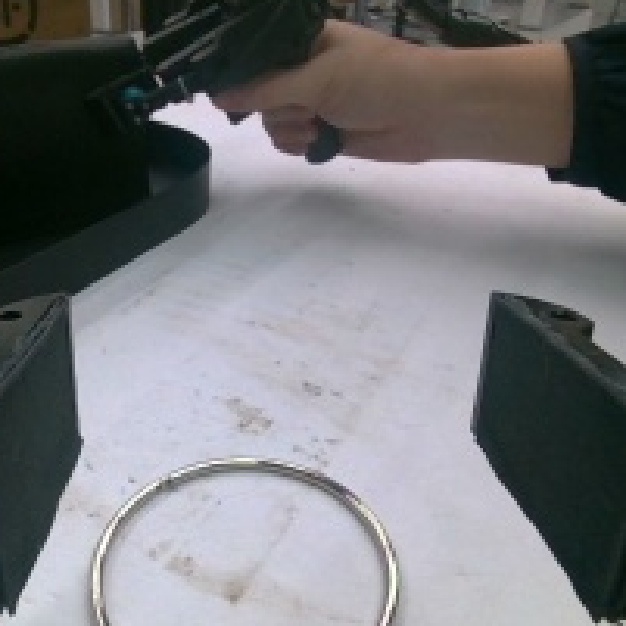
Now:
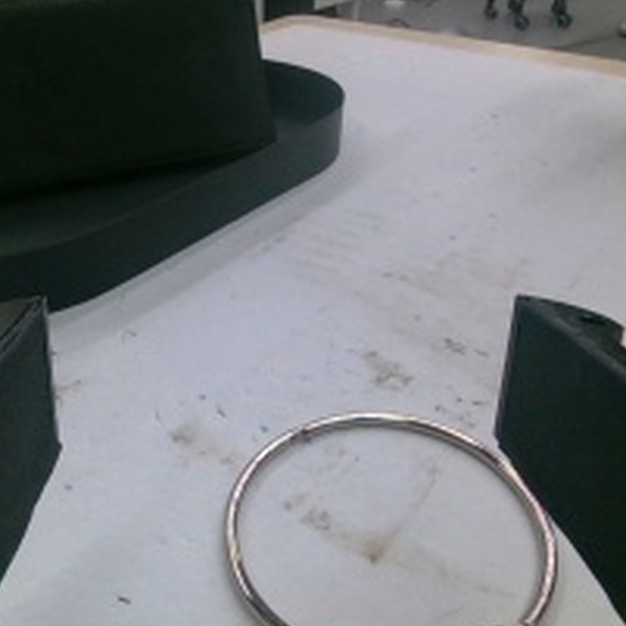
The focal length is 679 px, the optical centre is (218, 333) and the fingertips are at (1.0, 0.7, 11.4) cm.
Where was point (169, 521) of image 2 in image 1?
[35, 580]
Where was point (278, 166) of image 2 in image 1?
[151, 220]
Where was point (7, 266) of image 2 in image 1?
out of view
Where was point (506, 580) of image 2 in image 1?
[354, 607]
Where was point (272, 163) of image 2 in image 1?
[145, 218]
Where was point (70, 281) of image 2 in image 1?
out of view
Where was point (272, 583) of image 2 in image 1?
out of view
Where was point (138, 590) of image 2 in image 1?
out of view
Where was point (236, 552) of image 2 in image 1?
[101, 604]
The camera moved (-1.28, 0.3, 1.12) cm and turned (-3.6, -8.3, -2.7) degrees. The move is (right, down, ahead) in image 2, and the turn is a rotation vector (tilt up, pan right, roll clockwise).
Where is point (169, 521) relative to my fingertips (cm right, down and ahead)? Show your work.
Same point in image 1: (35, 580)
Lens distortion: small
Without the rotation = (35, 580) rotated by (3.6, 8.3, 2.7) degrees = (130, 520)
Shift in x = 130 - 169 = -39 px
Pixels from centre = 130 - 218 = -88 px
Depth = (focal length · move right - pixels from centre · move ahead) / shift = (679 · (-1.28) - (-88) · 1.12) / (-39) = (-869.12 - (-98.56)) / (-39) = -770.56 / (-39) = 19.8 cm
Right of the camera = (x - centre x) · depth / focal length = (169 - 218) · 19.8 / 679 = -1.4 cm
Down from the camera = (y - centre y) · depth / focal length = (521 - 333) · 19.8 / 679 = 5.5 cm
From the fingertips = (right, down, depth) - fingertips = (-1.4, 5.5, 19.8) - (1.0, 0.7, 11.4) = (-2.4, 4.8, 8.4) cm
Between the fingers? no
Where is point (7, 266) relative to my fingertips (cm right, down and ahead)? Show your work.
Same point in image 1: out of view, so can't triangulate
Depth by eye ≈ 25.6 cm
Right of the camera = (x - centre x) · depth / focal length = (7 - 218) · 25.6 / 679 = -8.0 cm
Down from the camera = (y - centre y) · depth / focal length = (266 - 333) · 25.6 / 679 = -2.5 cm
From the fingertips = (right, down, depth) - fingertips = (-8.0, -2.5, 25.6) - (1.0, 0.7, 11.4) = (-9.0, -3.2, 14.2) cm
Between the fingers? no
